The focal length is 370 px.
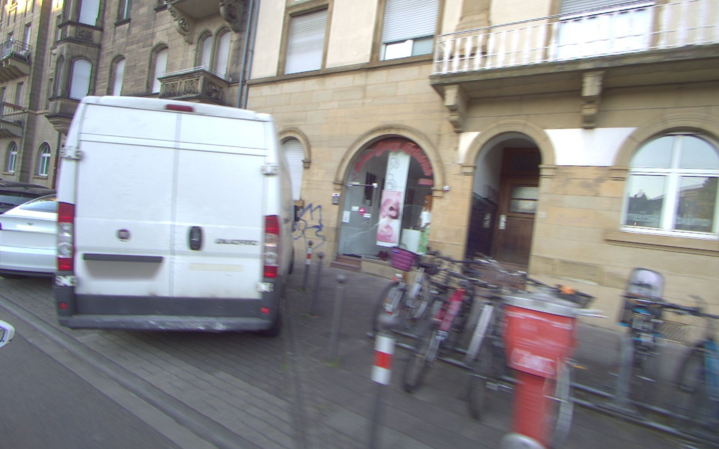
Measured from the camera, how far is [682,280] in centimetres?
629

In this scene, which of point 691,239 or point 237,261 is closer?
point 237,261

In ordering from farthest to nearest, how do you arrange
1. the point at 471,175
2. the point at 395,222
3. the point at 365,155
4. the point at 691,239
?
the point at 365,155 > the point at 395,222 > the point at 471,175 > the point at 691,239

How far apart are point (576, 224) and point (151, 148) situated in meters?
7.19

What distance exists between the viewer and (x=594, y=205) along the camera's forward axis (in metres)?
7.00

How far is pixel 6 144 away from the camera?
23.8m

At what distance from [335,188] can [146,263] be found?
6985mm

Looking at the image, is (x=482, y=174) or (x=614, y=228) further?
(x=482, y=174)

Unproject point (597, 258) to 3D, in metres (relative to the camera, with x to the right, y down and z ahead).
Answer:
(4.43, 0.43, 6.91)

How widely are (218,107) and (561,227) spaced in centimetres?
656

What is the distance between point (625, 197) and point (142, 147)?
7.75 metres

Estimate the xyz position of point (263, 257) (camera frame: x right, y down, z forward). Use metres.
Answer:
(-0.97, 0.22, 3.66)

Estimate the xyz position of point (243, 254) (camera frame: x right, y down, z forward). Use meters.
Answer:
(-1.16, 0.19, 3.64)

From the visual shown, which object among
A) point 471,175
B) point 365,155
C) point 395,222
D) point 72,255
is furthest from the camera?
point 365,155

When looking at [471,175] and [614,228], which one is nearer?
[614,228]

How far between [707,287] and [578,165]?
9.23 feet

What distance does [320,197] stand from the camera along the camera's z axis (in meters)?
10.5

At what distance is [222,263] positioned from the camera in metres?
3.60

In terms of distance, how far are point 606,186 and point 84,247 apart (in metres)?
8.02

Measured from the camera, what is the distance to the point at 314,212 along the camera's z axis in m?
10.6

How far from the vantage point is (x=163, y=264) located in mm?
3476

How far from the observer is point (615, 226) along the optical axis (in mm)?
6814

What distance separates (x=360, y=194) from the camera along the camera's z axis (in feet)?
36.7
